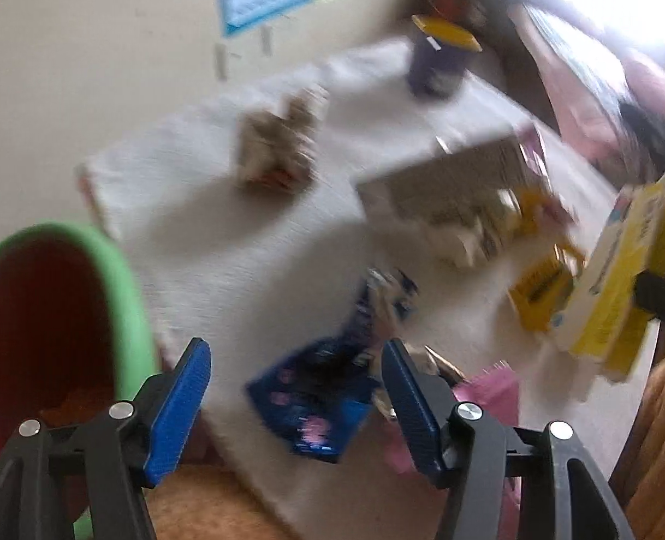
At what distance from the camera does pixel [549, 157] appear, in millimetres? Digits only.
349
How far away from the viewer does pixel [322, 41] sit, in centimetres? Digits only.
91.8
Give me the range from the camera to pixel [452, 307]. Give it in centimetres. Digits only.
22.4
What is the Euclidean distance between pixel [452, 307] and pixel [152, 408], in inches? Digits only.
7.9
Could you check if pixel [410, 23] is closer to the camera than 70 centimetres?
no
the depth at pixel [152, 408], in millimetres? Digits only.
71
